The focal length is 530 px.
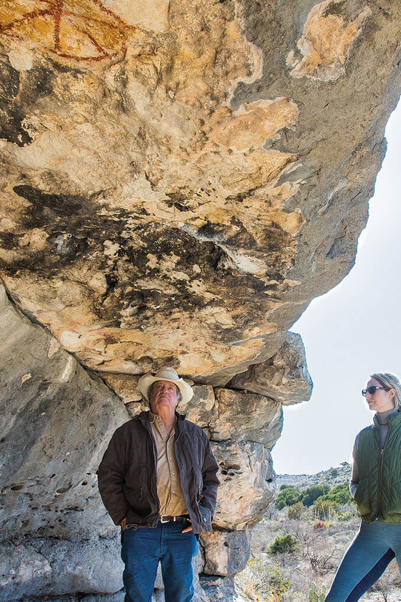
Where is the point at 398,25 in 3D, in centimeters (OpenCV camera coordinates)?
(72, -99, 198)

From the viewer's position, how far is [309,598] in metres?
7.00

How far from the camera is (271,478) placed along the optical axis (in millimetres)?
6178

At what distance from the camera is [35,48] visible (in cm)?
201

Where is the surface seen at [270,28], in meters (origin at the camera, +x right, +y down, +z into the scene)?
(0.25, -0.95, 1.92)

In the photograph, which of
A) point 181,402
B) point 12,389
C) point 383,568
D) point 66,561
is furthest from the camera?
point 181,402

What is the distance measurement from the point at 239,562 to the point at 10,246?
4.72m

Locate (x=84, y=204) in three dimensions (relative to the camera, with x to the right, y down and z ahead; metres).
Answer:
(-0.57, -0.47, 2.64)

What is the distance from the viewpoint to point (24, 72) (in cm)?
208

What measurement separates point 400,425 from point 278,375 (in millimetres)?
2474

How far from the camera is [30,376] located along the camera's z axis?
3.39 metres

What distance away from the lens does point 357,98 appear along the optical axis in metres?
2.17

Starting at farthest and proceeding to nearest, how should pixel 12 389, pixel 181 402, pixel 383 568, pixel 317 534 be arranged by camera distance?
pixel 317 534 > pixel 181 402 > pixel 12 389 > pixel 383 568

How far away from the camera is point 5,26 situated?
1.95 meters

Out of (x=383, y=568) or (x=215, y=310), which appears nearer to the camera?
(x=383, y=568)

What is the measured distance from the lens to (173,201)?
2635 millimetres

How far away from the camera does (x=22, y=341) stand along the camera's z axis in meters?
3.17

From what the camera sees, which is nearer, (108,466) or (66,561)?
(108,466)

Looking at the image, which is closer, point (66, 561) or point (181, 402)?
point (66, 561)

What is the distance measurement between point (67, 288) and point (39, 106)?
3.79 ft

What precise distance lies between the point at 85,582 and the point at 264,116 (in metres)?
3.63

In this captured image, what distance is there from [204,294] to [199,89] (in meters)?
1.46

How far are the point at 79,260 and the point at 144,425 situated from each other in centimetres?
99
